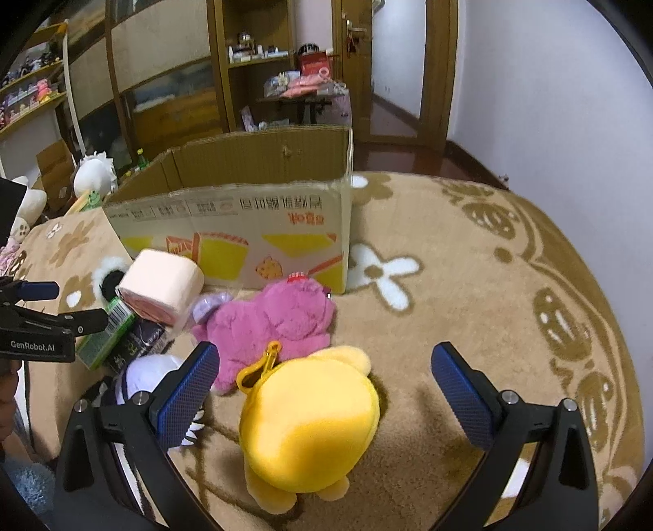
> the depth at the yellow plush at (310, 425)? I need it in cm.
11.4 cm.
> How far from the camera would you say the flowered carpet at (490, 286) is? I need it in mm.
211 mm.
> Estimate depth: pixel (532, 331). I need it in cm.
17.3 cm.
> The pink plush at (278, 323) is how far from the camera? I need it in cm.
17.1 cm.
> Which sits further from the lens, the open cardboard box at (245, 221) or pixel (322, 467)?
The open cardboard box at (245, 221).
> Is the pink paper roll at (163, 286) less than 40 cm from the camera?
Yes.
